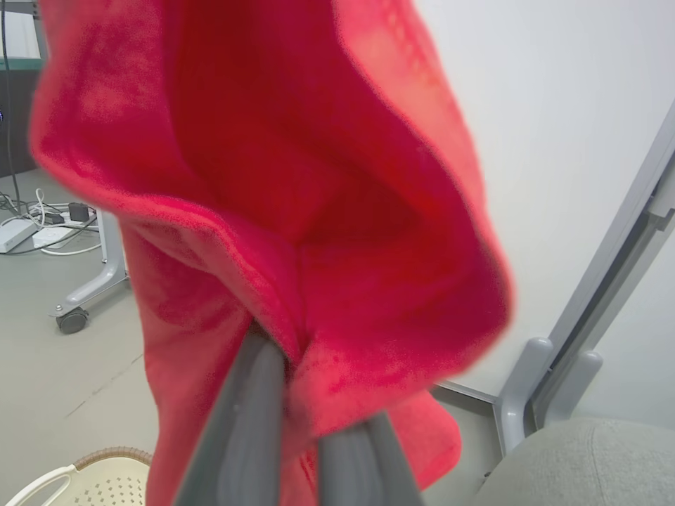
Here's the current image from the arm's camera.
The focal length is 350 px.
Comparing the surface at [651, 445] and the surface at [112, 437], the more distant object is the surface at [112, 437].
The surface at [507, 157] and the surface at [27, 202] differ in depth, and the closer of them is the surface at [507, 157].
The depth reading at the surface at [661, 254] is 52.8cm.
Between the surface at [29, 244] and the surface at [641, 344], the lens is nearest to the surface at [641, 344].
